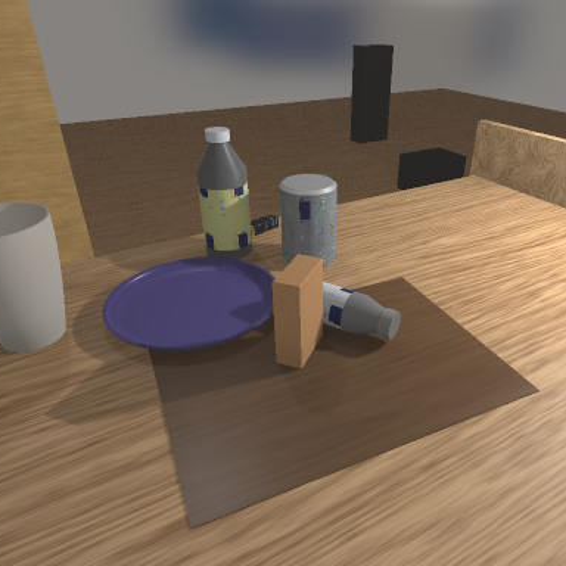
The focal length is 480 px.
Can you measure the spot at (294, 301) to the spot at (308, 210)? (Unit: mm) Roughly 197 mm.
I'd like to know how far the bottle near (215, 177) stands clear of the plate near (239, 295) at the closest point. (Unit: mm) Roughly 20 mm.
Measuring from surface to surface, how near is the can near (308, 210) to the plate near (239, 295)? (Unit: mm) Roughly 43 mm.
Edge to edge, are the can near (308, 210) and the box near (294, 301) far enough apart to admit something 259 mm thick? No.
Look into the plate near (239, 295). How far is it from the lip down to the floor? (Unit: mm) Roughly 11 mm.
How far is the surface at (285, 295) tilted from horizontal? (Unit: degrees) Roughly 90 degrees.
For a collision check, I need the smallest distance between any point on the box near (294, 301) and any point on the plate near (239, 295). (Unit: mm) Roughly 33 mm.
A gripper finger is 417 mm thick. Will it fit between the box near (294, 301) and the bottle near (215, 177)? No.
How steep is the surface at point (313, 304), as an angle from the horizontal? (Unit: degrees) Roughly 90 degrees.
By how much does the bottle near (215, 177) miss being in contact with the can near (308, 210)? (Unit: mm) Roughly 48 mm.
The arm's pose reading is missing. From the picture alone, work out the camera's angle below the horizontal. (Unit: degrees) Roughly 30 degrees.
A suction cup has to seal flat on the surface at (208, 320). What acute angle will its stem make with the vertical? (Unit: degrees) Roughly 0 degrees.
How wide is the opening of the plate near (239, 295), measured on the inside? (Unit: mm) Roughly 188 mm.
